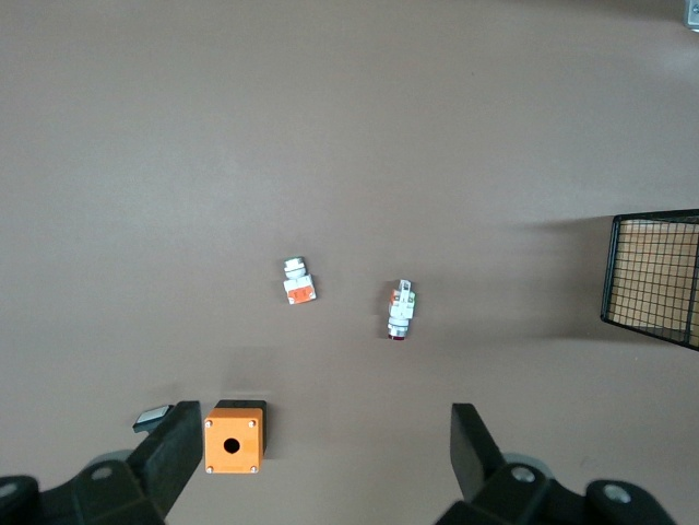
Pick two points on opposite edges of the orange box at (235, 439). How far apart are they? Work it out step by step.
Actual size: about 9.6 cm
Opposite edges: (235, 400), (235, 473)
Apparent size = 473 - 400 = 73 px
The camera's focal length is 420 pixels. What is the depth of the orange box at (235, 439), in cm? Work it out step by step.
Depth = focal length * actual size / apparent size = 420 * 9.6 / 73 = 55.2 cm
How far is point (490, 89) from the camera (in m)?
0.598
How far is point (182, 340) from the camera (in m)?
0.613
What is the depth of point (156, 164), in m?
0.592
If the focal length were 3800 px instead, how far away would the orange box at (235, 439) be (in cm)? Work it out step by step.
Depth = focal length * actual size / apparent size = 3800 * 9.6 / 73 = 499.7 cm
